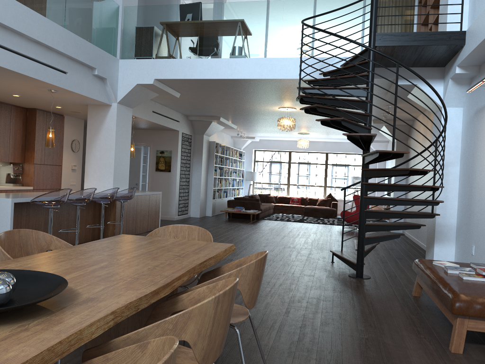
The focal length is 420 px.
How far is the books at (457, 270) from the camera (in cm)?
415.9
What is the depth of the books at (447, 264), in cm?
448.1
